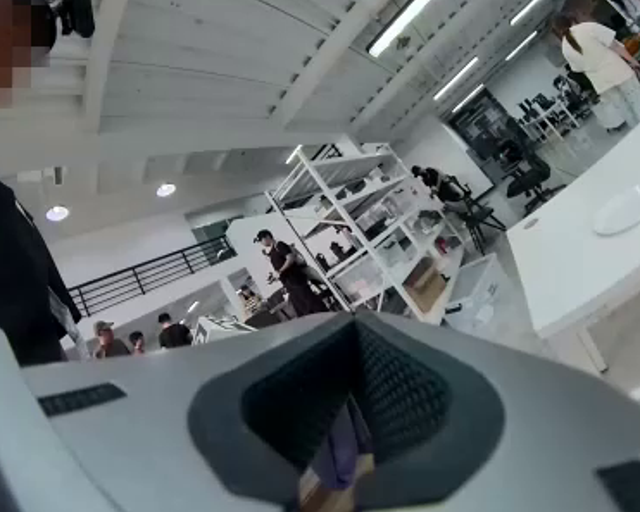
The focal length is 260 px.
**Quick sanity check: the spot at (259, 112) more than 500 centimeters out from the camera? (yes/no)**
no

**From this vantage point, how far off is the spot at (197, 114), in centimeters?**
The depth of the spot at (197, 114) is 225.4 centimeters.

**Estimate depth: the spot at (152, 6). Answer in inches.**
The camera is separated from the spot at (152, 6) by 41.3 inches.

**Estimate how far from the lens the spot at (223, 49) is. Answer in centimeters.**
The distance from the camera to the spot at (223, 49) is 170.0 centimeters.

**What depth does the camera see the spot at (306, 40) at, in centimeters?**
The depth of the spot at (306, 40) is 205.0 centimeters.

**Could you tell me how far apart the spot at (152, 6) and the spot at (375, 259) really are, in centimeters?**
From the spot at (152, 6) to the spot at (375, 259) it is 249.4 centimeters.

